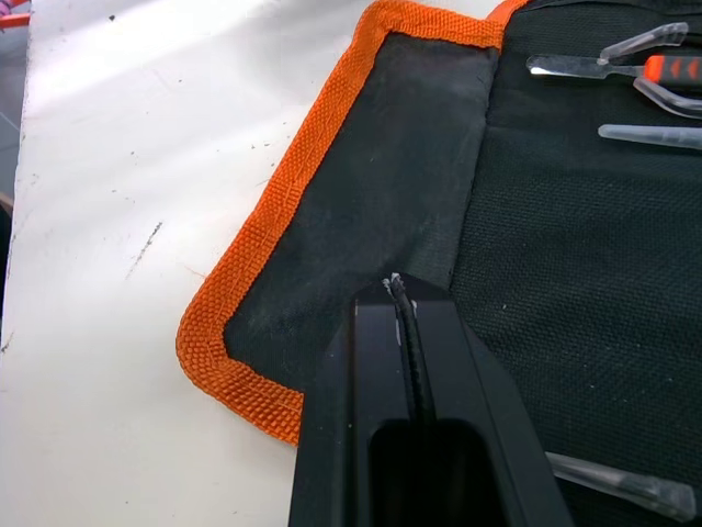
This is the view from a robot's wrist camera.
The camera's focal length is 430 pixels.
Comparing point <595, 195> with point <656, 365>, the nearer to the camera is point <656, 365>.
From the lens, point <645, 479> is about 7.5 cm away.
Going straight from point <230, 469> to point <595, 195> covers 10.5 cm.
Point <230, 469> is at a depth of 8.6 cm.
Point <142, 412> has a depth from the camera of 9.4 cm.
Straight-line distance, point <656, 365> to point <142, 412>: 10.8 cm.
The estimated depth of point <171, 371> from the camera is 9.6 cm.
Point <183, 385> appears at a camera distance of 9.3 cm.
